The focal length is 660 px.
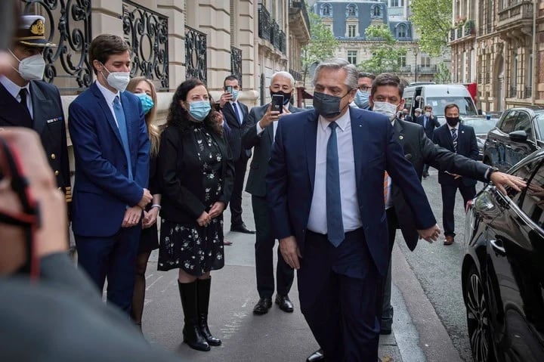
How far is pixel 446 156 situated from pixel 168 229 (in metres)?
2.11

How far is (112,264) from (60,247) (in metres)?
3.46

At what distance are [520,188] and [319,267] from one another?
1384 mm

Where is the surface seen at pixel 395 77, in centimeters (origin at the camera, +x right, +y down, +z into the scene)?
(97, -81, 521)

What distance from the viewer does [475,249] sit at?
454 cm

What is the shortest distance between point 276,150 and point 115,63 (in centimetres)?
118

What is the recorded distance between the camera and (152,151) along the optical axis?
188 inches

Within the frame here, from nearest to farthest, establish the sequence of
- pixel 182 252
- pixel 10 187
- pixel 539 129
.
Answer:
pixel 10 187
pixel 182 252
pixel 539 129

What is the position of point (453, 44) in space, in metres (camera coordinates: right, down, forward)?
(16.33, -12.29, 59.50)

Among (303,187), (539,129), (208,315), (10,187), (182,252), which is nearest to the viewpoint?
(10,187)

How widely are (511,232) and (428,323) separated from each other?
2.05 meters

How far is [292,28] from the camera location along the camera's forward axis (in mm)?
45438

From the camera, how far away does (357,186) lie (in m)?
3.91

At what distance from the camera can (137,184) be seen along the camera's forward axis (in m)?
4.24

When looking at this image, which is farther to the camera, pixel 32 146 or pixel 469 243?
pixel 469 243

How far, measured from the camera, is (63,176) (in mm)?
4078

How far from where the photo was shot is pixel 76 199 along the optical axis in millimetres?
4121

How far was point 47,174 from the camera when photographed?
0.92 metres

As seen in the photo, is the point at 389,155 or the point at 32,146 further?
the point at 389,155

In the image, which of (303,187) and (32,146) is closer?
(32,146)

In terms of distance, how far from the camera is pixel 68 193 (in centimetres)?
414

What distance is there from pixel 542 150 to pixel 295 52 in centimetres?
4770

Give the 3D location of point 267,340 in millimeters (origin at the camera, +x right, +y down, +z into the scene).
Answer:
(-32, 1232, 5117)
